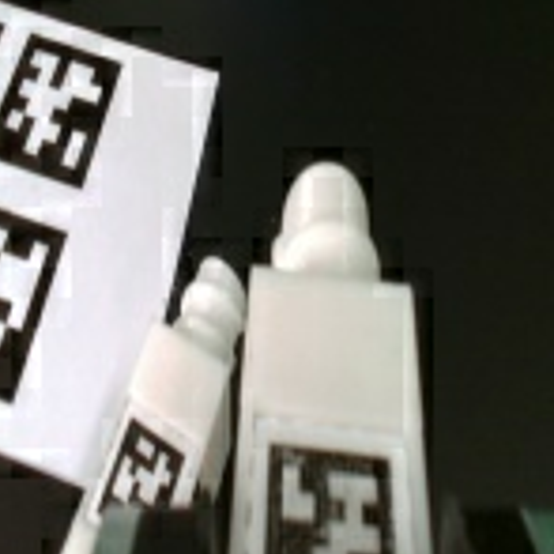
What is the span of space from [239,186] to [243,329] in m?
0.06

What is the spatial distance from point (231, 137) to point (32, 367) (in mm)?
104

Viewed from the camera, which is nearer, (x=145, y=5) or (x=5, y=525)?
(x=5, y=525)

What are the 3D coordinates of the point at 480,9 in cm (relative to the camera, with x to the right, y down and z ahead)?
(11.2, -8.3, 32.3)

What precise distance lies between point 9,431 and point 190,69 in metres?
0.13

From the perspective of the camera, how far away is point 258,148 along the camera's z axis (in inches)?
10.96

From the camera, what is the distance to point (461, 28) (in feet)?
1.04

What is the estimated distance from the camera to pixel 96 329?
239 millimetres

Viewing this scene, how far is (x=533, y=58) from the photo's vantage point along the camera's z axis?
12.26 inches

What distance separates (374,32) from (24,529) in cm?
21.1

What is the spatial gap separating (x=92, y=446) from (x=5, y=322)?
50mm

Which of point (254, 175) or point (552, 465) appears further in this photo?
point (254, 175)

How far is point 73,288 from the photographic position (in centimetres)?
24.6

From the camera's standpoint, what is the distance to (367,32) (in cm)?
31.2

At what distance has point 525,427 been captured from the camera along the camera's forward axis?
23.4 centimetres

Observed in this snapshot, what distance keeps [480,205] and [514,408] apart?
0.198 ft

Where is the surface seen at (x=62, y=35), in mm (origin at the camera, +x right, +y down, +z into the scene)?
(-108, -68, 299)

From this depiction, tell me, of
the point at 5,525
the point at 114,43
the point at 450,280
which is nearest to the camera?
the point at 5,525

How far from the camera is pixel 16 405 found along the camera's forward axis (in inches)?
8.90

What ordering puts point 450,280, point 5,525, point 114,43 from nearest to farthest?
point 5,525 → point 450,280 → point 114,43

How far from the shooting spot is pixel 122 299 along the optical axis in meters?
0.24

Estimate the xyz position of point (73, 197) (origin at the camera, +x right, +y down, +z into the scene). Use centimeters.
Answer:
(-8.9, -2.0, 26.3)
